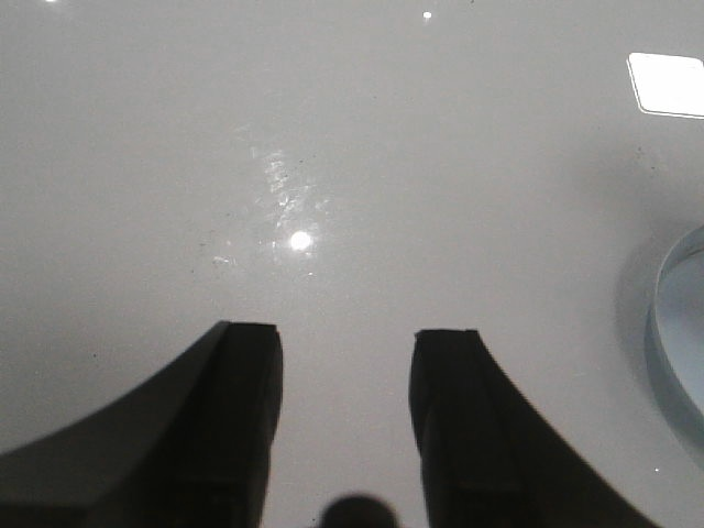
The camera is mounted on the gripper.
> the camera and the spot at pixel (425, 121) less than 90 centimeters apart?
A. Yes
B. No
A
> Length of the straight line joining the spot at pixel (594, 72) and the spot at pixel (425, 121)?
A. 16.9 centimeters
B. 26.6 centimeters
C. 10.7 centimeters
A
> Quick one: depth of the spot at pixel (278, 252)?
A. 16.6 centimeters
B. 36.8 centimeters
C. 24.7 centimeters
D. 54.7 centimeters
B
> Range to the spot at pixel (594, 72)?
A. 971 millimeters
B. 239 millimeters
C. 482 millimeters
C
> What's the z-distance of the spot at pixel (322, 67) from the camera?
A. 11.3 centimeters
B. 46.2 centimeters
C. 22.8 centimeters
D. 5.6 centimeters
B
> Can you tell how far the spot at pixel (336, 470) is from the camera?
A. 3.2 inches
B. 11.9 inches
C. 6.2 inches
B
